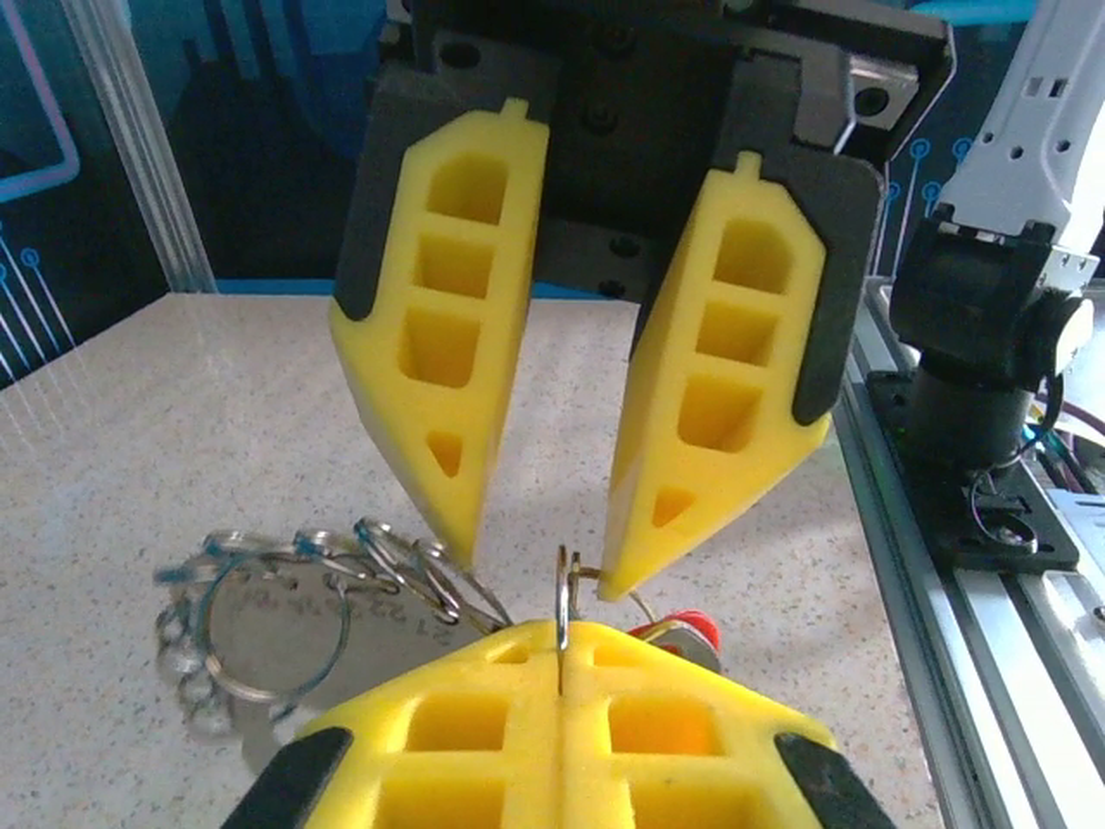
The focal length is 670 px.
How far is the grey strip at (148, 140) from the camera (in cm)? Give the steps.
True size ≈ 5.2 cm
Edges: (119, 152), (166, 134)
Size in pixels = sqrt((166 - 119)^2 + (152 - 134)^2) = 50 px
Distance from the camera = focal length * true size / size in pixels = 670 * 5.2 / 50 = 69.7 cm
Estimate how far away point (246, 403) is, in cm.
54.8
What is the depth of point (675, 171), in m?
0.125
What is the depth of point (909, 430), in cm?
41.7
